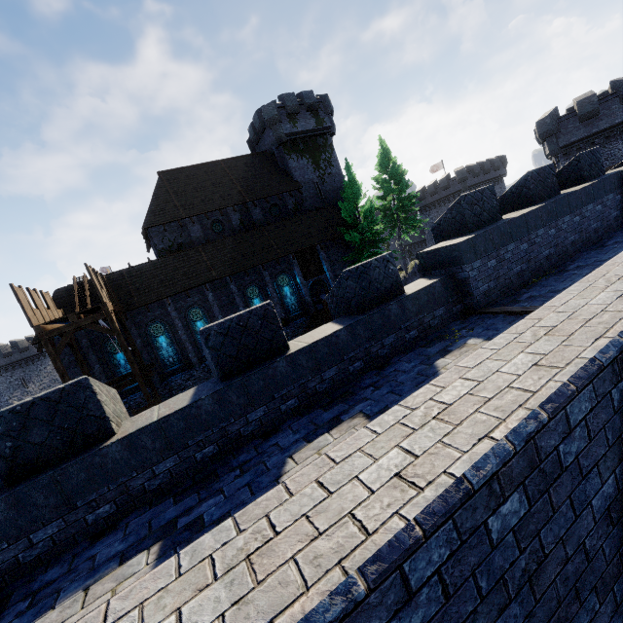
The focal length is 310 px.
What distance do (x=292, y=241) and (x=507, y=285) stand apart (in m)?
22.7

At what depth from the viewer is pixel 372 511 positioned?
170 cm

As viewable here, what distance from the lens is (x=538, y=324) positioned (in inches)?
124

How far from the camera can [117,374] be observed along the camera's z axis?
892 inches

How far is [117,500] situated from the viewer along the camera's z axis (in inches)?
173

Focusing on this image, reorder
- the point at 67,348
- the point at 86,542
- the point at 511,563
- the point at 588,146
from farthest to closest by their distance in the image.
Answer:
1. the point at 588,146
2. the point at 67,348
3. the point at 86,542
4. the point at 511,563

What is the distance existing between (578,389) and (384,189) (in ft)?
98.6

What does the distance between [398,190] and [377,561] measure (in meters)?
31.7

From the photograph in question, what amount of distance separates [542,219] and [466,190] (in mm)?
45913

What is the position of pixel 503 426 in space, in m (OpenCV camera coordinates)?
(1.21, 0.72, 1.96)

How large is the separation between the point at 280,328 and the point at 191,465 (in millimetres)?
2610

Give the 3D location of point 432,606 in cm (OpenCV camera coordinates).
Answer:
(60, 147, 155)

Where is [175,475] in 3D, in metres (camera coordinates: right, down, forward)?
(-2.06, 2.48, 4.71)

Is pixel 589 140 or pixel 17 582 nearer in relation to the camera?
pixel 17 582

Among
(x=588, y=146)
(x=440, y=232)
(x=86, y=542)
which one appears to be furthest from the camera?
(x=588, y=146)

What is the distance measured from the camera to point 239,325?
543 cm

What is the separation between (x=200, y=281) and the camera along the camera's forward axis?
24719 mm

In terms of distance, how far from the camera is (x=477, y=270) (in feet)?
23.4

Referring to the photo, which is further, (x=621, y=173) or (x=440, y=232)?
(x=621, y=173)

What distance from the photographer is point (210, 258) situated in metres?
26.1

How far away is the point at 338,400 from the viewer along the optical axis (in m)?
5.51

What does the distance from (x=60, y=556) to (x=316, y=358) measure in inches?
174

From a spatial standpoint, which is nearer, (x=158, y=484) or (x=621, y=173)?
(x=158, y=484)
